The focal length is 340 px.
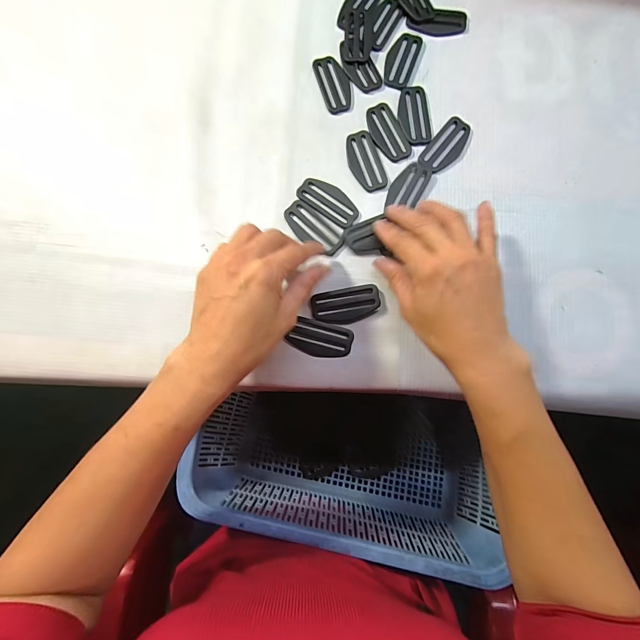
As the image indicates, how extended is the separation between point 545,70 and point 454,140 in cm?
12.2

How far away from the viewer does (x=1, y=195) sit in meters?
0.322

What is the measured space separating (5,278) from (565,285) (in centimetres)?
49.9

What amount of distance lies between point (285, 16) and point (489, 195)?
0.275 metres

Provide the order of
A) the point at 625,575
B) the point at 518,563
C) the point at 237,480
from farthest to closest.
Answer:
1. the point at 237,480
2. the point at 518,563
3. the point at 625,575

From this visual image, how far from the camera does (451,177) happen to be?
0.319 m

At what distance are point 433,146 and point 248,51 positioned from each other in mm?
208

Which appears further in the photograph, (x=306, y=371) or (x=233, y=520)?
(x=233, y=520)

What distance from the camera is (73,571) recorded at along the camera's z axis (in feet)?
0.701

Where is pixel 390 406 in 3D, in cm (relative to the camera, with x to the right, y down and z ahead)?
(9.5, 11.7, 46.4)

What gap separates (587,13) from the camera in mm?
343

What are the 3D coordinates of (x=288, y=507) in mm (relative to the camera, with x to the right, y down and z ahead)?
(-35, 208, 380)

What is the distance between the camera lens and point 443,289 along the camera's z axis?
0.759 ft

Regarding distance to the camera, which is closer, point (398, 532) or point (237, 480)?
point (398, 532)

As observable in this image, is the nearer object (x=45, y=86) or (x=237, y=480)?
(x=45, y=86)

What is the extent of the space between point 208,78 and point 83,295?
239mm

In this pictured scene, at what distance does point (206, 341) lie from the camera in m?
0.223

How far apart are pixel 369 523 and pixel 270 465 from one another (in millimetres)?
140

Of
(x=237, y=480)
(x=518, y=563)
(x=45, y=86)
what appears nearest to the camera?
(x=518, y=563)

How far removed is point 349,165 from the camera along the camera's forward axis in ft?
1.051

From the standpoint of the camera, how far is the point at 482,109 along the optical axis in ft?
1.076

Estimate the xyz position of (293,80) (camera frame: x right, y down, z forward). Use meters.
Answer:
(-0.026, -0.236, 0.337)

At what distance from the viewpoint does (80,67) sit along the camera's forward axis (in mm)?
331
